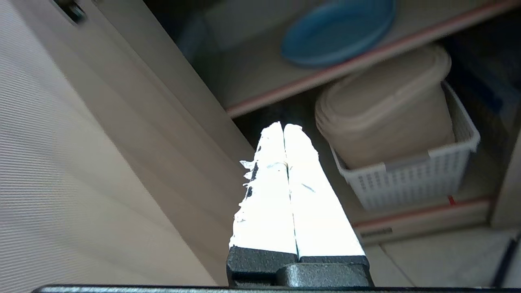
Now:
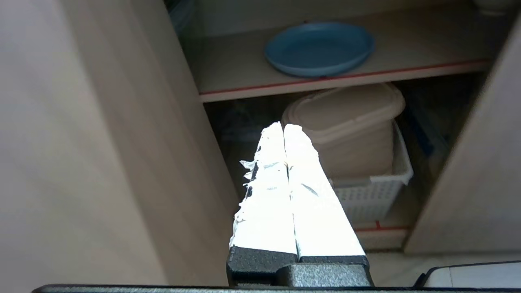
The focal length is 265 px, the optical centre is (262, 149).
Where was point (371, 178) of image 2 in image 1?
[429, 153]
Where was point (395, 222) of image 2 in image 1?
[474, 193]
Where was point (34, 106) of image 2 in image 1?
[65, 178]
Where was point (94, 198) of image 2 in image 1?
[140, 246]
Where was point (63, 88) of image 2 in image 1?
[87, 152]
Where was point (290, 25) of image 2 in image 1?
[301, 13]
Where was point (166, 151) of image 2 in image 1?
[202, 179]
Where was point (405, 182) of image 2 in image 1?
[473, 149]
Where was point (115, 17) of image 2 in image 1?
[122, 68]
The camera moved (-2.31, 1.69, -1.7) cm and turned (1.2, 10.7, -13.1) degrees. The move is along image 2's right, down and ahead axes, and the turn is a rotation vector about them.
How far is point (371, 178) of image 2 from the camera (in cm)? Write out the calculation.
Match in image 1: (429, 153)
Lens distortion: small
Corrected for the turn = (429, 153) rotated by (-1.2, -10.7, 13.1) degrees = (362, 187)
Parallax in x = 362 − 371 = -9 px, too small to triangulate
Depth ≈ 55.2 cm
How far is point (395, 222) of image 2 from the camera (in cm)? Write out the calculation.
Match in image 1: (474, 193)
Lens distortion: small
Corrected for the turn = (474, 193) rotated by (-1.2, -10.7, 13.1) degrees = (390, 230)
Parallax in y = 230 − 222 = 8 px, too small to triangulate
Depth ≈ 65.9 cm
